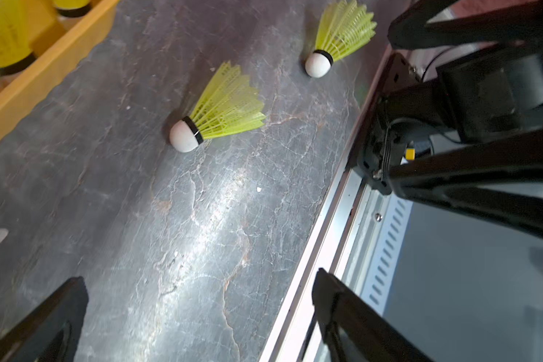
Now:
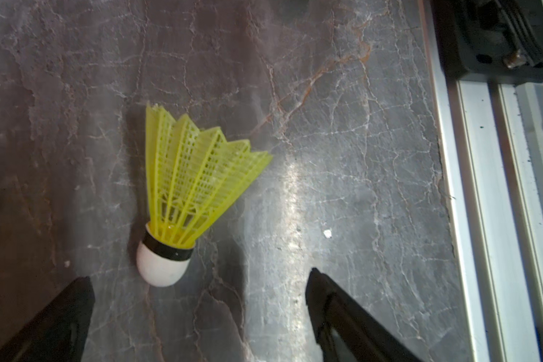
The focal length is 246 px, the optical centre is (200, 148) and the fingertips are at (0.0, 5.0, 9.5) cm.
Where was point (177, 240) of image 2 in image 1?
[202, 129]
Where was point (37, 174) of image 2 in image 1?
[136, 53]
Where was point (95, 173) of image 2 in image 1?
[166, 75]
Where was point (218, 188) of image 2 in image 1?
[238, 116]
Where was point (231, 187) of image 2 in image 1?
[243, 121]
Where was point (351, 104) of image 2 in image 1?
[301, 141]
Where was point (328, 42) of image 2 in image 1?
[308, 105]
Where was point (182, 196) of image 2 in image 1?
[220, 109]
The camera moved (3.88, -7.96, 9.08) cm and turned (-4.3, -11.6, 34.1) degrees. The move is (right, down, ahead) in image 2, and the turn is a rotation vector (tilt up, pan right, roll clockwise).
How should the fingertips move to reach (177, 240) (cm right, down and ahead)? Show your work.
In image 1: (202, 129)
Lens distortion: small
Corrected for the turn = (202, 129) rotated by (4.3, 11.6, -34.1) degrees = (233, 98)
Shift in y = 98 - 240 = -142 px
Pixels from centre = 98 - 148 = -50 px
Depth = (focal length * move down - pixels from centre * move ahead) / shift = (246 * (-7.96) - (-50) * 9.08) / (-142) = (-1958.16 - (-454)) / (-142) = -1504.16 / (-142) = 10.6 cm
Right of the camera ≈ -1.0 cm
Down from the camera ≈ 3.7 cm
From the fingertips = (right, down, depth) - fingertips = (-1.0, 3.7, 10.6) - (0.0, 5.0, 9.5) = (-1.0, -1.3, 1.1) cm
Between the fingers? no
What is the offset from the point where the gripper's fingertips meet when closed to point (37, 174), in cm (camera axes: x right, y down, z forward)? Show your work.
In image 1: (136, 53)
Lens distortion: small
Corrected for the turn = (136, 53) rotated by (4.3, 11.6, -34.1) degrees = (138, 75)
Shift in x = 138 - 37 = 101 px
Pixels from centre = 138 - 200 = -62 px
Depth = (focal length * move right - pixels from centre * move ahead) / shift = (246 * 3.88 - (-62) * 9.08) / 101 = (954.48 - (-562.96)) / 101 = 1517.44 / 101 = 15.0 cm
Right of the camera = (x - centre x) * depth / focal length = (37 - 200) * 15.0 / 246 = -9.9 cm
Down from the camera = (y - centre y) * depth / focal length = (174 - 148) * 15.0 / 246 = 1.6 cm
From the fingertips = (right, down, depth) - fingertips = (-9.9, 1.6, 15.0) - (0.0, 5.0, 9.5) = (-9.9, -3.4, 5.5) cm
Between the fingers? no
